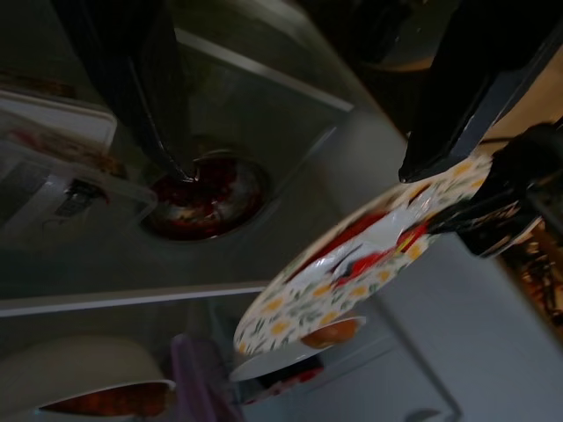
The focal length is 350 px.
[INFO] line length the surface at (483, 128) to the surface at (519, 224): 11.3 inches.
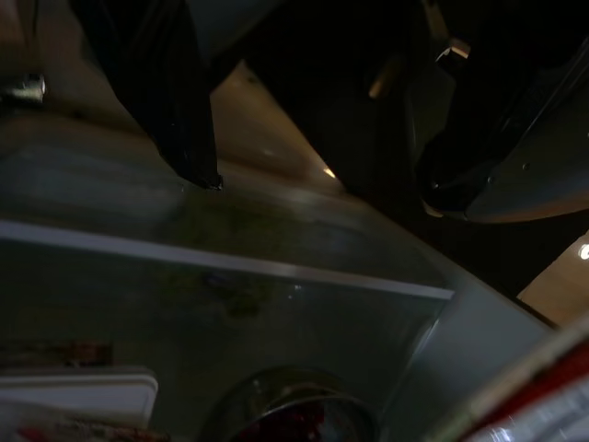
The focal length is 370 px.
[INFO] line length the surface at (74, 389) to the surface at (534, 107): 11.7 inches.
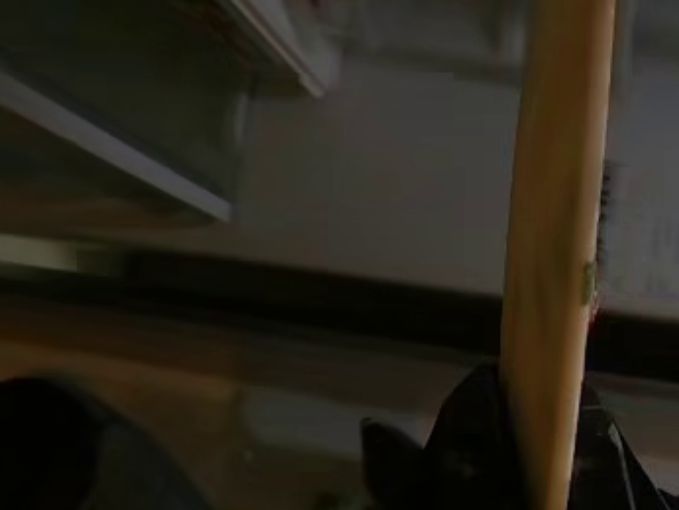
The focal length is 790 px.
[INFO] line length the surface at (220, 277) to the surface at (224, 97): 4.3 inches.
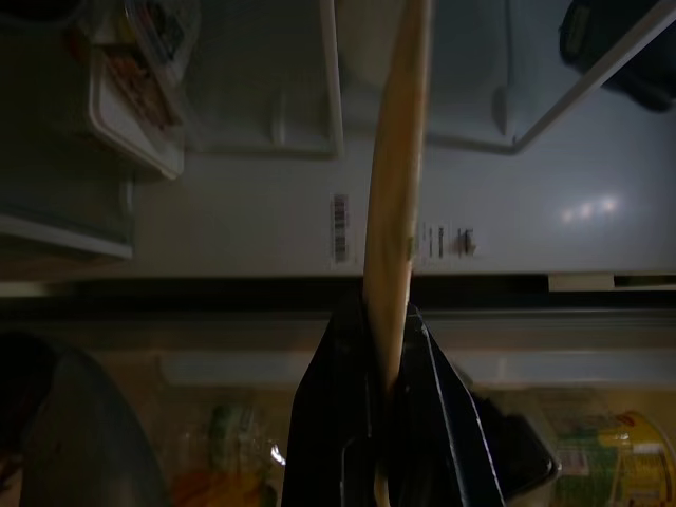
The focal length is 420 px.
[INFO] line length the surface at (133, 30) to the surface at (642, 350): 21.4 inches.
